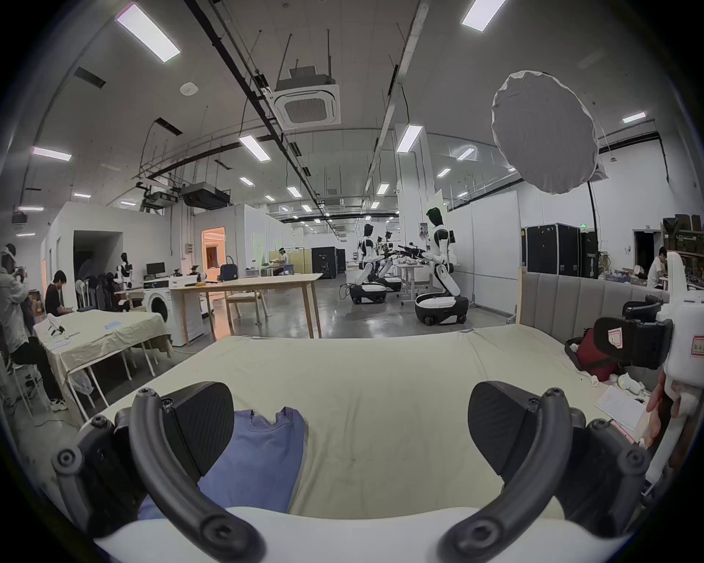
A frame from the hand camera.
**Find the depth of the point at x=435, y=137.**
About 558.9 cm

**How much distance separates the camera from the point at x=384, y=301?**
About 417.1 cm

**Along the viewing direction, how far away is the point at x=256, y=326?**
About 296.4 cm

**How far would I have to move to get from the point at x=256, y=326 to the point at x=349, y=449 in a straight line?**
About 296.3 cm

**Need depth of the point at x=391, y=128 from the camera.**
About 531.9 cm

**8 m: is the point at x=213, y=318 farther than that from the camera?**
No

